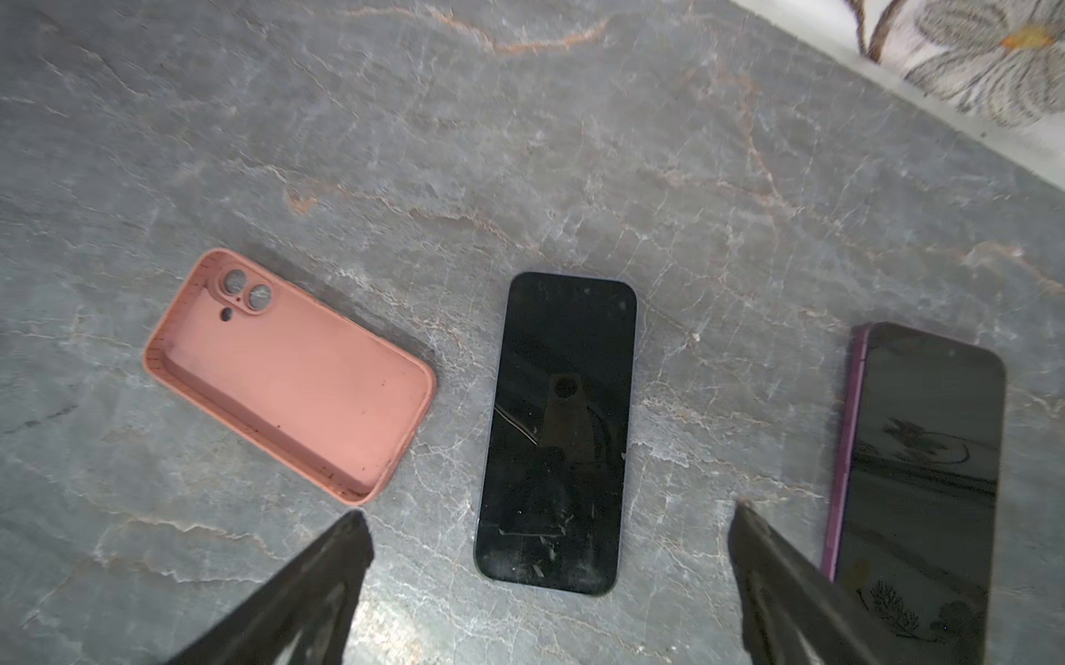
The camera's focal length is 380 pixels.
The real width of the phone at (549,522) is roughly 7.0 cm.
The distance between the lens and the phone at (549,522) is 18.3 cm.
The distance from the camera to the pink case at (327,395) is 20.4 cm.
